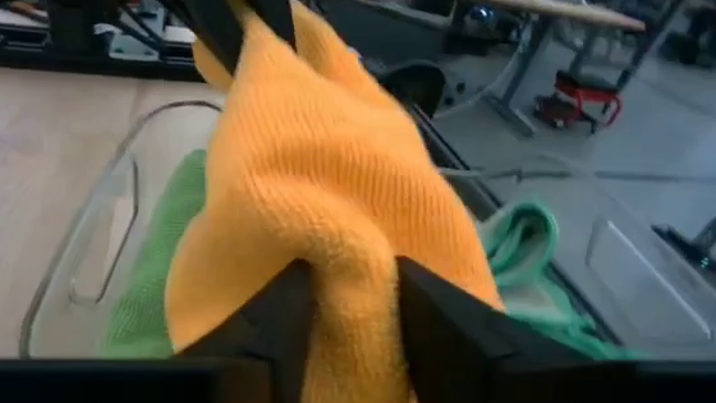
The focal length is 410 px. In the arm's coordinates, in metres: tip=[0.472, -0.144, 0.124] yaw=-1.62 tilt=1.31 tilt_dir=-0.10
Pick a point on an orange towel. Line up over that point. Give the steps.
Orange towel: at (330, 195)
Spot straight below the gripper: (349, 273)
Offset right in the picture ≈ -0.009 m
Offset up in the picture ≈ 0.007 m
Picture right, in the arm's axes = (cos(yaw), sin(yaw)) = (cos(-1.62), sin(-1.62)) = (-0.049, -0.999)
Picture up, in the arm's axes = (-sin(yaw), cos(yaw)) = (0.999, -0.049)
Move = offset right × picture right + offset up × picture up = -0.009 × (-0.049, -0.999) + 0.007 × (0.999, -0.049) = (0.007, 0.009) m
New position = tip + move = (0.472, -0.144) + (0.007, 0.009) = (0.479, -0.135) m
Distance to move = √(0.007² + 0.009²) = 0.011 m
Lined up before moving (within 0.02 m)? 0.011 < 0.02, so yes
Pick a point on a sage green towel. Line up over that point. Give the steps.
Sage green towel: at (137, 340)
Spot straight below the gripper: (349, 273)
Offset right in the picture ≈ -0.064 m
Offset up in the picture ≈ 0.014 m, ignoring height (the point only appears below the landing spot because of the viewpoint)
Picture right, in the arm's axes = (cos(yaw), sin(yaw)) = (cos(-1.62), sin(-1.62)) = (-0.049, -0.999)
Picture up, in the arm's axes = (-sin(yaw), cos(yaw)) = (0.999, -0.049)
Move = offset right × picture right + offset up × picture up = -0.064 × (-0.049, -0.999) + 0.014 × (0.999, -0.049) = (0.017, 0.063) m
New position = tip + move = (0.472, -0.144) + (0.017, 0.063) = (0.489, -0.081) m
Distance to move = √(0.017² + 0.063²) = 0.065 m
Lined up before moving (within 0.02 m)? 0.065 ≥ 0.02, so no
